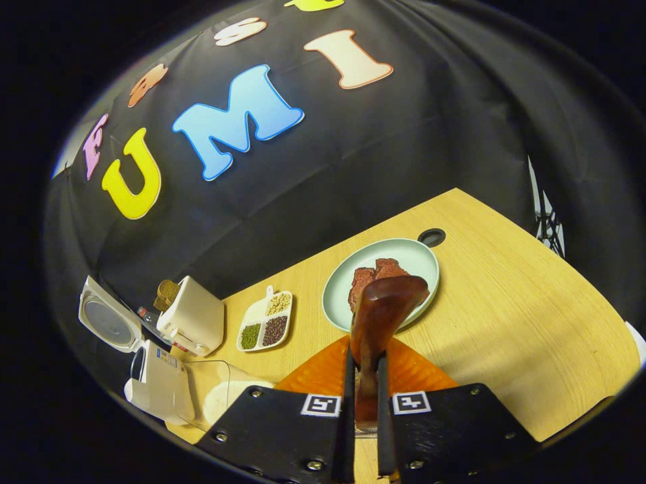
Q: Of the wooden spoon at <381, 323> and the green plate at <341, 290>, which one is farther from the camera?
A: the green plate
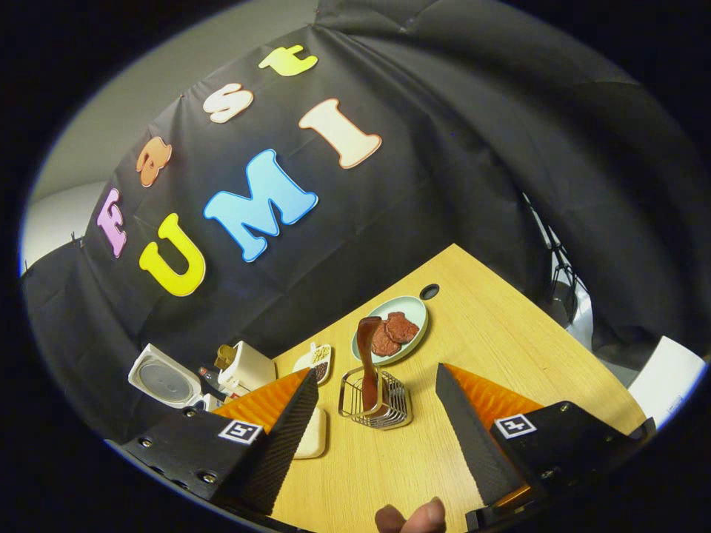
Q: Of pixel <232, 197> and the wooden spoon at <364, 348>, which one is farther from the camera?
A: pixel <232, 197>
